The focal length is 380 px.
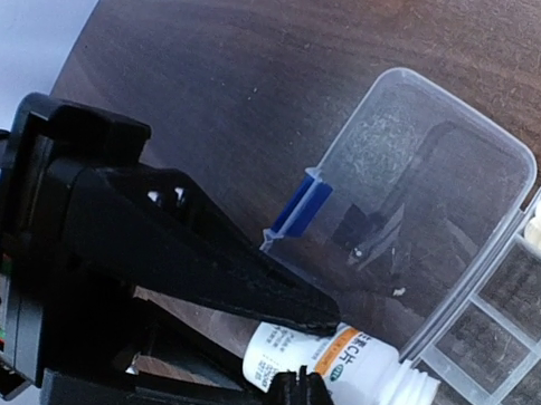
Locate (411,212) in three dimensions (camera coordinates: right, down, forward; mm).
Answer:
(55, 4, 141)

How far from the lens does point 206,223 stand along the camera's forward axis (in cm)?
13.2

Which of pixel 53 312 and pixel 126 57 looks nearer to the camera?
pixel 53 312

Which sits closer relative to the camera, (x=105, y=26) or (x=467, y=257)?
(x=467, y=257)

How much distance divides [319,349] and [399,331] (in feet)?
0.16

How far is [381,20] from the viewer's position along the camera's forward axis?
0.541 ft

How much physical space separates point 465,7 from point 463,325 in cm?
13.5

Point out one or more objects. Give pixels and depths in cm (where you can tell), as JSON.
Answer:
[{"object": "hinged lid", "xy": [437, 171], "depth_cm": 13.7}, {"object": "clear pill box", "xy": [532, 349]}, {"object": "small white bottle", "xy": [344, 362], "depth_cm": 9.7}]

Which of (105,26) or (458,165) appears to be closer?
(458,165)

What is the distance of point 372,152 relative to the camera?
156 mm

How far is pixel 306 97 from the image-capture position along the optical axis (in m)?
0.18

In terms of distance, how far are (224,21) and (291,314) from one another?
211 mm

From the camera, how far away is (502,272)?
11.3cm

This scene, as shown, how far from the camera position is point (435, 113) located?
14.2 cm

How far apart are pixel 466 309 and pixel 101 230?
11.8 centimetres

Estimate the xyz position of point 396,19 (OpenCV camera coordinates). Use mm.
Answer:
(60, -87, 160)

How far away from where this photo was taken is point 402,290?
0.14 meters

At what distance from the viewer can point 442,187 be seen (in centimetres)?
13.5
